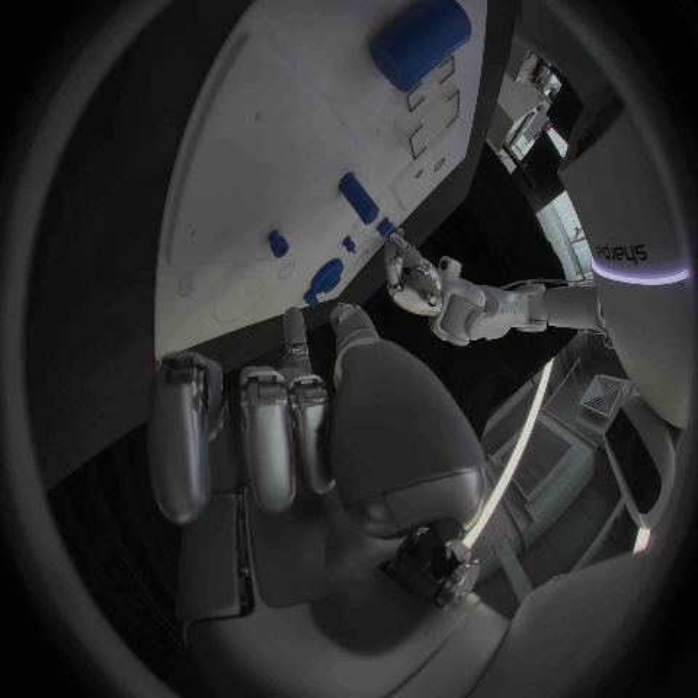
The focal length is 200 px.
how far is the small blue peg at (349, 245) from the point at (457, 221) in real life around 1527 millimetres
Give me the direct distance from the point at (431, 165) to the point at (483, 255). around 1514 millimetres
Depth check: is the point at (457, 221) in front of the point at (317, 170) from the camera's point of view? no
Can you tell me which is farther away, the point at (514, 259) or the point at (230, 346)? the point at (514, 259)
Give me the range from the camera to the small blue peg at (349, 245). around 261 millimetres
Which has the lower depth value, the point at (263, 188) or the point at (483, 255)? the point at (263, 188)
